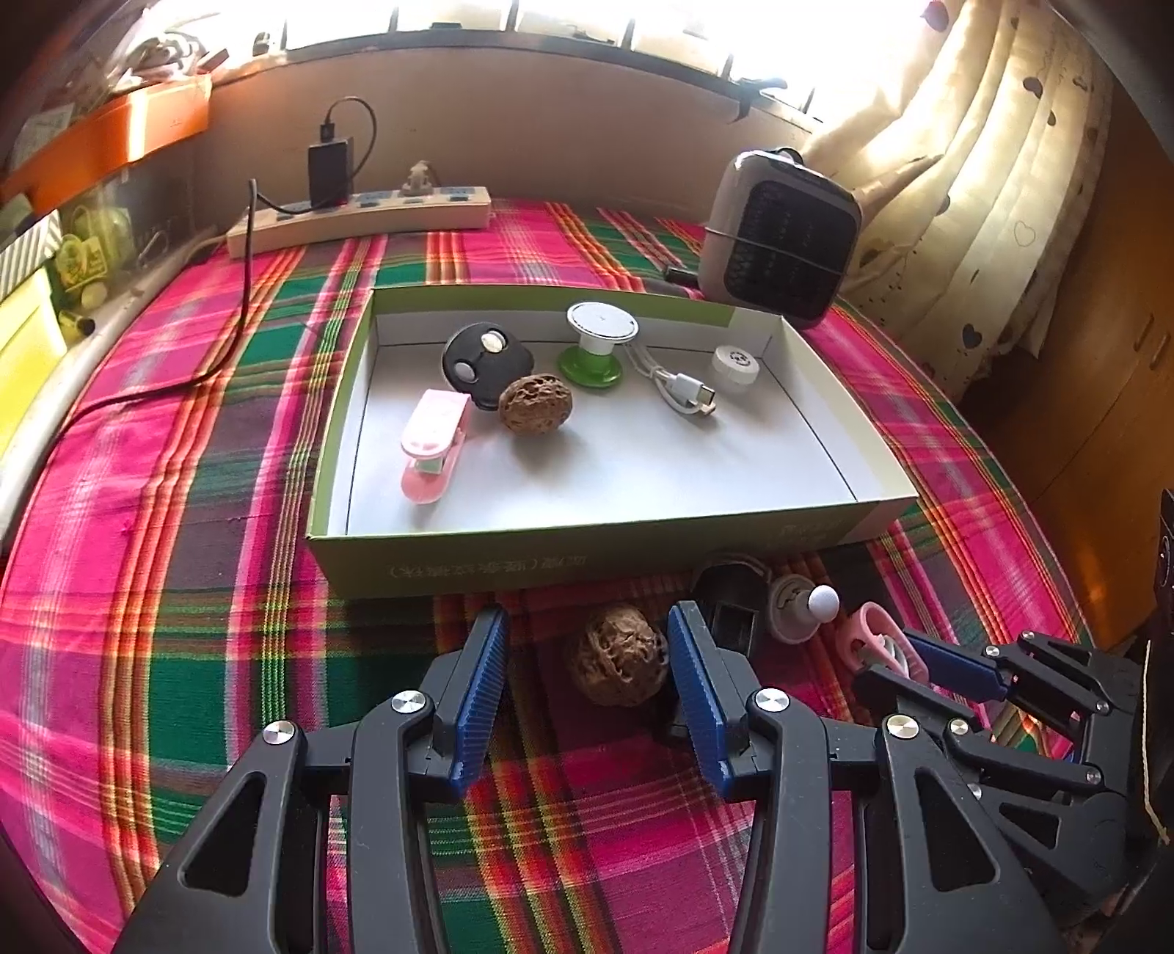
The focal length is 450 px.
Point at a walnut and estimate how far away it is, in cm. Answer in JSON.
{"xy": [536, 402], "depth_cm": 17.1}
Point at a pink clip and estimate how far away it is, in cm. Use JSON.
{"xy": [434, 435], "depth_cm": 14.6}
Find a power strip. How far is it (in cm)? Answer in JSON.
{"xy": [454, 207], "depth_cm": 32.6}
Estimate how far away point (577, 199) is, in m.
0.476
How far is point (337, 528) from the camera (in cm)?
12.9
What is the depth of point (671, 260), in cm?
37.8
